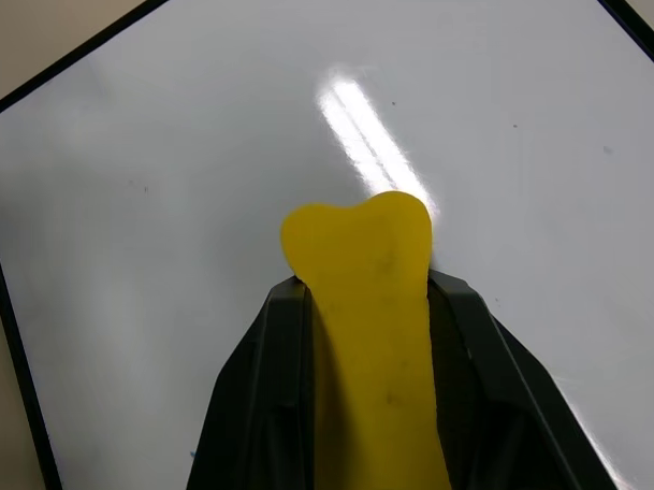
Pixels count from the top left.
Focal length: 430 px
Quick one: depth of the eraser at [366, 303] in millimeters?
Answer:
88 millimeters
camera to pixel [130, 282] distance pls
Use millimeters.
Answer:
129 millimeters
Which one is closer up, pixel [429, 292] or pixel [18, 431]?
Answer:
pixel [429, 292]
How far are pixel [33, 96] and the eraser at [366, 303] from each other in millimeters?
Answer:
143 millimeters
